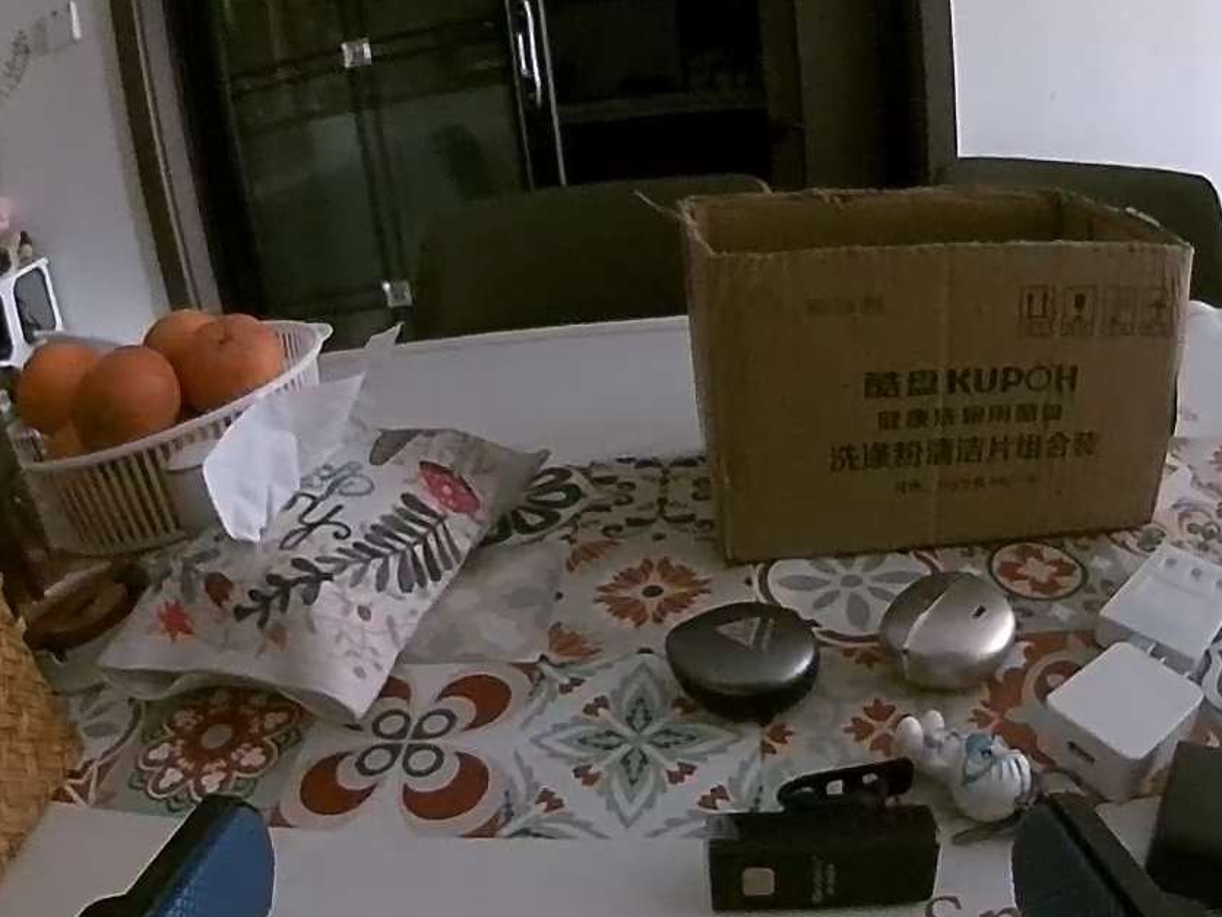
Please state which is bigger in real life, the open cardboard box @ (939, 378) or the black round case @ (741, 660).
=> the open cardboard box
To get to the black round case @ (741, 660) in this view, which way must the white cube charger slide, left or right?
=> left
Left or right: which way does the black round case @ (741, 660) travel to reach the silver oval case @ (947, 629) in this shot?
=> right
